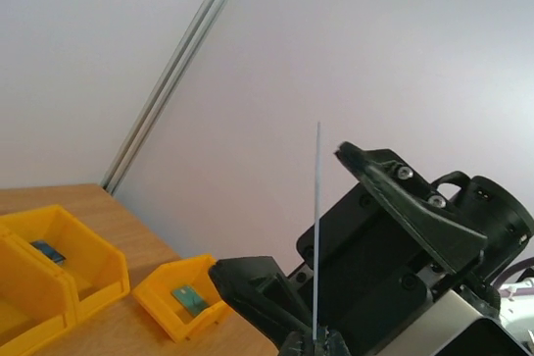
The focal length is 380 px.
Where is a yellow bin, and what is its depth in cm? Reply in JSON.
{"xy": [94, 264], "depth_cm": 61.9}
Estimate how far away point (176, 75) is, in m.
0.84
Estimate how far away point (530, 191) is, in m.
0.72
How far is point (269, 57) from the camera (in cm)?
79.9
